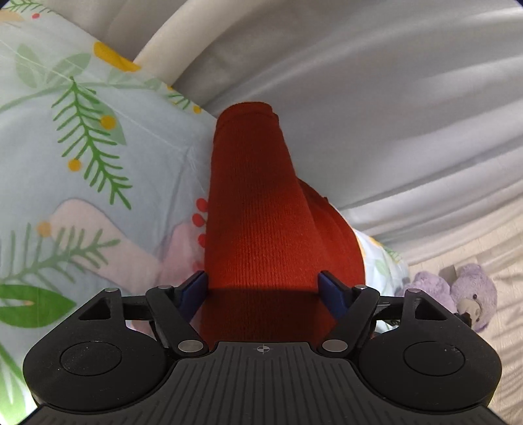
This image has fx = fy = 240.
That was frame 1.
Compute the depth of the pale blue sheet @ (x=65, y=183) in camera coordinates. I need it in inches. 5 in.
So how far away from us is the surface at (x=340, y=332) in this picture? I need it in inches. 3 in.
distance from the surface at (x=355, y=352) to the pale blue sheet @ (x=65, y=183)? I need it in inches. 7 in.
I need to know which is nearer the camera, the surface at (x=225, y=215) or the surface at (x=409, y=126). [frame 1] The surface at (x=225, y=215).
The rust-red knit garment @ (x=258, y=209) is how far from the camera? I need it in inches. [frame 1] 6 in.
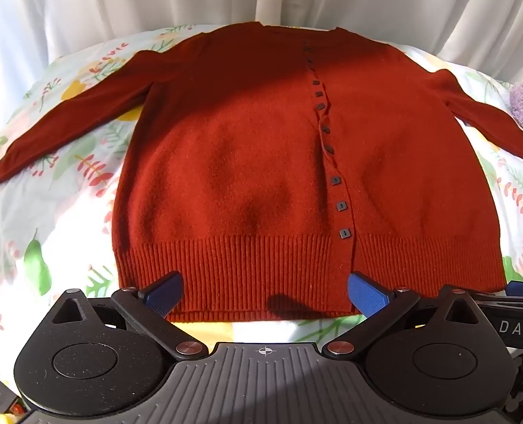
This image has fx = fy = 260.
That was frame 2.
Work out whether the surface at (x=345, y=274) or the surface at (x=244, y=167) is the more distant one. The surface at (x=244, y=167).
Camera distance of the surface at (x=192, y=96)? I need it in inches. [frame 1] 11 in.
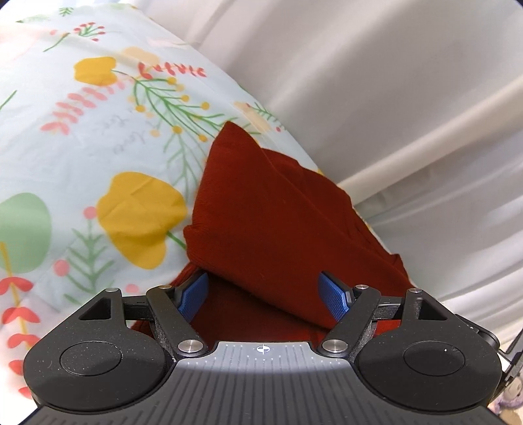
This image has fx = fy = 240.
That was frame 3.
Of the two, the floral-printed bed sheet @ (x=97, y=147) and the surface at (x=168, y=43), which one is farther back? The surface at (x=168, y=43).
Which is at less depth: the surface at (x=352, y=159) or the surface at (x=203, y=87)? The surface at (x=203, y=87).
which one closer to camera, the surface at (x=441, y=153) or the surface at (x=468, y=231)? The surface at (x=441, y=153).
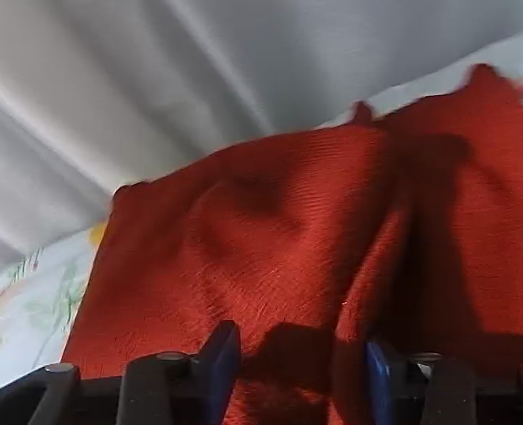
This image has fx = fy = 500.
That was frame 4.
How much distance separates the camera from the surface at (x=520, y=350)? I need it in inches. 5 in.
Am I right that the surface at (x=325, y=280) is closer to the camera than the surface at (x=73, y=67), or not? Yep.
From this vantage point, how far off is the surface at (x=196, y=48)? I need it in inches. 14 in.
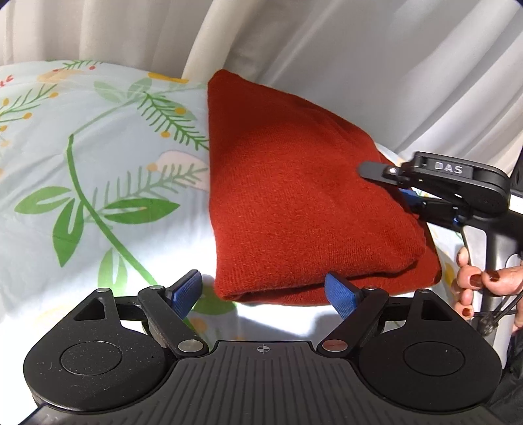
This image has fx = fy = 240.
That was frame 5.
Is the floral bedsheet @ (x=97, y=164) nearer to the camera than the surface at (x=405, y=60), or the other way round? The floral bedsheet @ (x=97, y=164).
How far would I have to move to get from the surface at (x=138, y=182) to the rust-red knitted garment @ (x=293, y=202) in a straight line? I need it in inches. 5 in.
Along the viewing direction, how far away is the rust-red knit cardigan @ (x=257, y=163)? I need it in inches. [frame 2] 11 in.
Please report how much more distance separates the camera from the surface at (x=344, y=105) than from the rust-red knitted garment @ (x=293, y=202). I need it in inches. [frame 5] 10 in.
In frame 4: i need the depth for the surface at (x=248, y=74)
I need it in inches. 14 in.
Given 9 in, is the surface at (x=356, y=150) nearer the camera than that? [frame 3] Nope.
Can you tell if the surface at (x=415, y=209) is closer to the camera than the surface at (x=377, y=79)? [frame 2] Yep.
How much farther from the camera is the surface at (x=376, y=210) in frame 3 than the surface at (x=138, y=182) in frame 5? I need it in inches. 11 in.
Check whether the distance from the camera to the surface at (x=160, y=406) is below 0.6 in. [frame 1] Nope.
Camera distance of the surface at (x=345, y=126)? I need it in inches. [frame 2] 12 in.
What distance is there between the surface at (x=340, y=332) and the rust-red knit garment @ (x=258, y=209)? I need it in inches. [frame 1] 4 in.
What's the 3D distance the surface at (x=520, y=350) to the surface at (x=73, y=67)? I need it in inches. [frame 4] 13 in.
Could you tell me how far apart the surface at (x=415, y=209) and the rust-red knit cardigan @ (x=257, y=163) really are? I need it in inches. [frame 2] 7 in.
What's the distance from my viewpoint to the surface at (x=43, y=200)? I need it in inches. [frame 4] 18 in.
